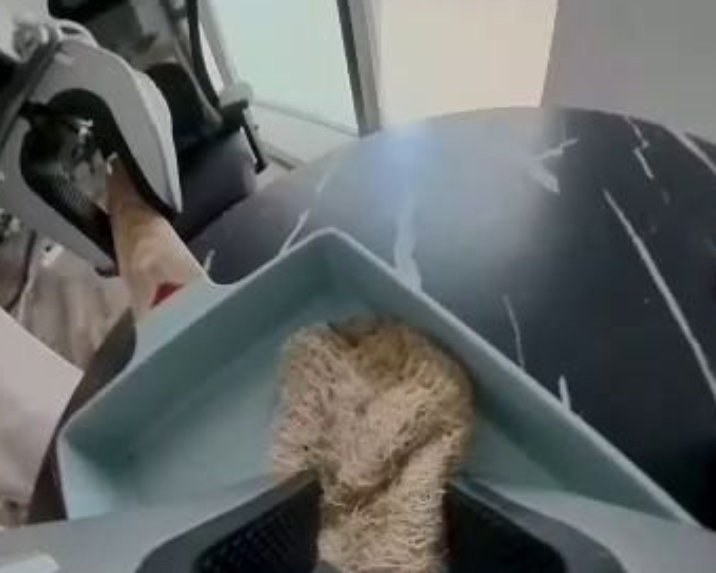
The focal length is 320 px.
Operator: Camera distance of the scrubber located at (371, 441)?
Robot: 10.5 centimetres.
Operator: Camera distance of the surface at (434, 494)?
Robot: 9.3 centimetres.
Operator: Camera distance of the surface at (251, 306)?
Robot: 13.9 centimetres.
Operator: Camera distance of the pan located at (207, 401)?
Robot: 13.7 centimetres.
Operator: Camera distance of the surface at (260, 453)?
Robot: 11.8 centimetres.
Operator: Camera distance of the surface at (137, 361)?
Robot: 11.8 centimetres.
